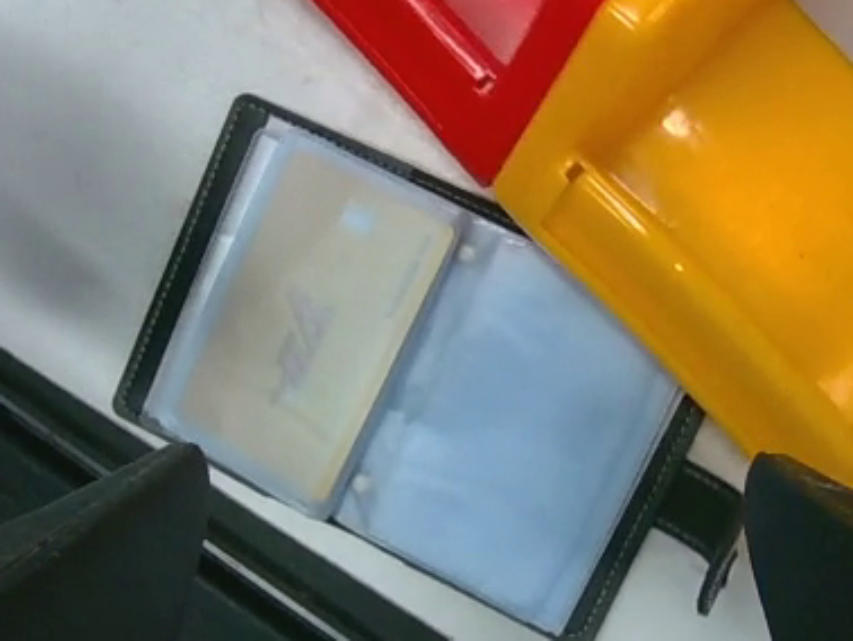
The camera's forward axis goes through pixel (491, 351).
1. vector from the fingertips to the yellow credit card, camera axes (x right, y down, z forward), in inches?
[-1.6, -1.6, 3.8]
